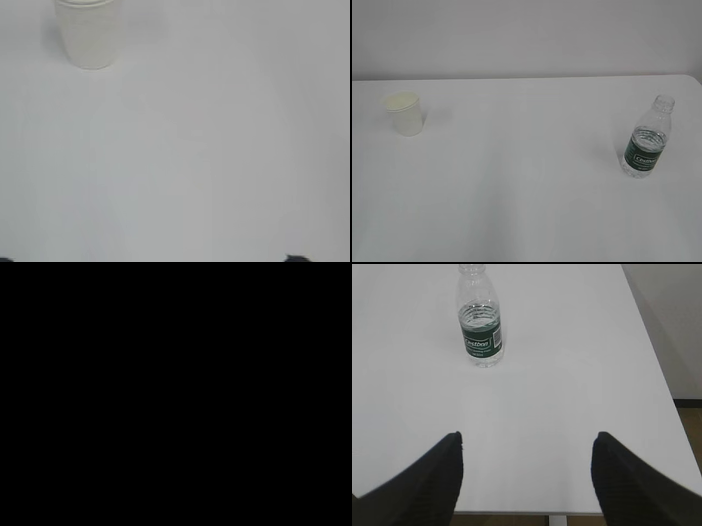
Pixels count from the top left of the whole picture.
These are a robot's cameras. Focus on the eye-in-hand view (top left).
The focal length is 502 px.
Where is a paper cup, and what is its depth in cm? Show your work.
Position in the image: (88, 14)
Opposite edges: (55, 15), (120, 15)
Span in pixels = 120 - 55 = 65 px
True span ~ 6.1 cm
Distance = focal length * true span / span in pixels = 502 * 6.1 / 65 = 47.1 cm
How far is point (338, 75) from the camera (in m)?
0.523
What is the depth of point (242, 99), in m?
0.497
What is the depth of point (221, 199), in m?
0.419
